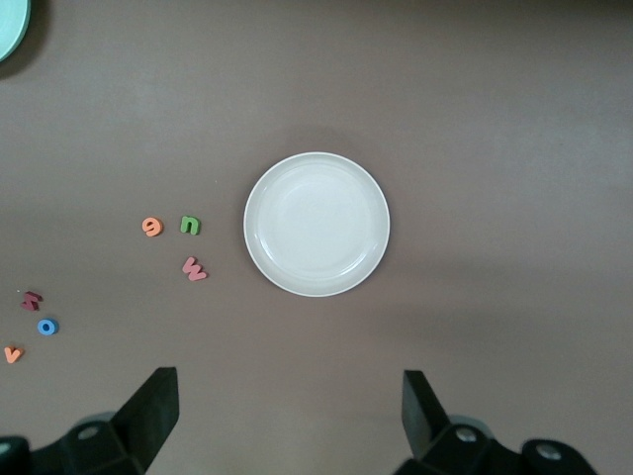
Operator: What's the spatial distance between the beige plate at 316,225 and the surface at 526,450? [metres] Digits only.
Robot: 0.451
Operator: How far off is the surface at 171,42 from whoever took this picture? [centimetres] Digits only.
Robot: 50.1
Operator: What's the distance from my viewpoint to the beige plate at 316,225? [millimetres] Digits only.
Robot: 538
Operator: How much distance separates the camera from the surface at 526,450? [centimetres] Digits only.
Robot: 9.7
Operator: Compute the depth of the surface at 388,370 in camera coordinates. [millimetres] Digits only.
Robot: 581
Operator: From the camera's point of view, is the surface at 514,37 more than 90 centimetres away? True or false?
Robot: false
